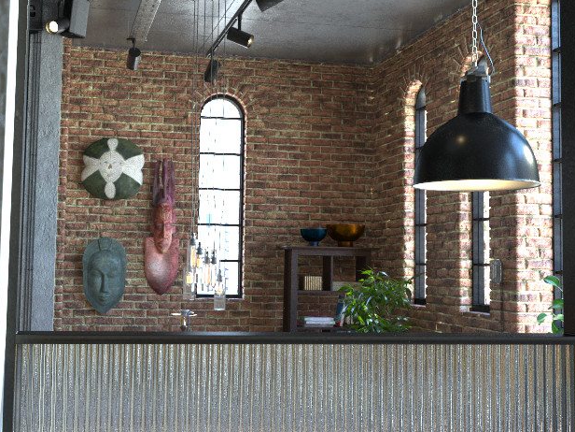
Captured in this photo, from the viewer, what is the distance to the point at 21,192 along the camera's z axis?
2.98 ft

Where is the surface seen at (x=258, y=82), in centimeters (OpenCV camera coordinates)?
(-26, -116, 718)

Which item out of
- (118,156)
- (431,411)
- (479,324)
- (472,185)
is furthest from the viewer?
(118,156)

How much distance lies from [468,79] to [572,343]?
8.66 ft

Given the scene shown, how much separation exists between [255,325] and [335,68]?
2.37m

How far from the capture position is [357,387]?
1019 mm

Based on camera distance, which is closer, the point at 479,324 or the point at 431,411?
the point at 431,411

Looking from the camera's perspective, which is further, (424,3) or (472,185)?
(424,3)

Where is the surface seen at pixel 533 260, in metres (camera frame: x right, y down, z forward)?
(1.48, 0.27, 5.17)

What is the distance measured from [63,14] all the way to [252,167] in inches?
95.5

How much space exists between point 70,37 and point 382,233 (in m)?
3.20

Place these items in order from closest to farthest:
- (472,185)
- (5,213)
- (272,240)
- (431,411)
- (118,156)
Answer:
1. (5,213)
2. (431,411)
3. (472,185)
4. (118,156)
5. (272,240)

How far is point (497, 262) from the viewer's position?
526cm

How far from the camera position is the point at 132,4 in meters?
5.70

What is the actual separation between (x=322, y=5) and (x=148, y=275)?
2.62m

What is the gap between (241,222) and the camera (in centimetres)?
716

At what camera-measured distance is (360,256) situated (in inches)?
280

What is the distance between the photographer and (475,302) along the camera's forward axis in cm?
584

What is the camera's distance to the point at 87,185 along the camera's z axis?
665 centimetres

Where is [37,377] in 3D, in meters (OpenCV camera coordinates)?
(-0.28, 0.18, 0.92)

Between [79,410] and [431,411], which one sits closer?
[79,410]

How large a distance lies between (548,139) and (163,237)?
307 cm

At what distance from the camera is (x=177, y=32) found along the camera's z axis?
21.0 ft
